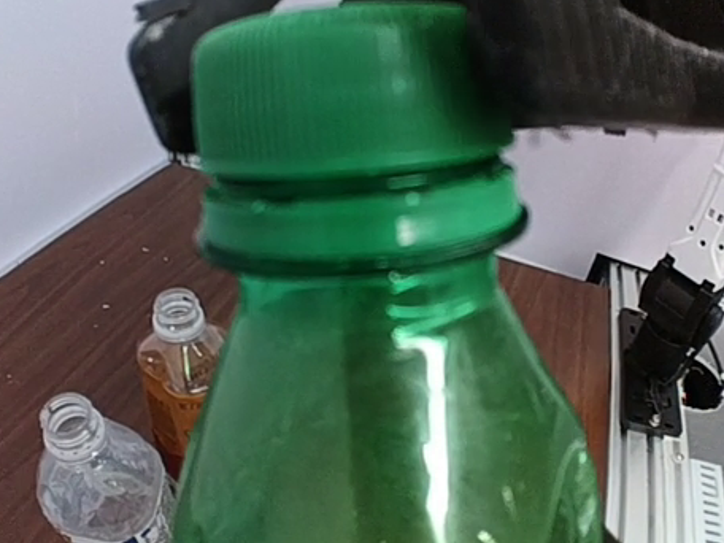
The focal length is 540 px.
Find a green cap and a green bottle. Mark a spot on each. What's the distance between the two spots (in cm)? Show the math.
Green cap: pixel (350, 132), depth ~ 5.3 cm
Green bottle: pixel (389, 461), depth ~ 5.2 cm
Gap in the image plane ~ 3.4 cm
Depth gap = 5.3 - 5.2 = 0.1 cm
Distance = sqrt(gap in the image plane**2 + depth gap**2) = sqrt(3.4**2 + 0.1**2) = 3.4 cm
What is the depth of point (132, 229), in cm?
65.1
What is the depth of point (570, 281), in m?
0.691
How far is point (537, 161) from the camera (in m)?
0.709
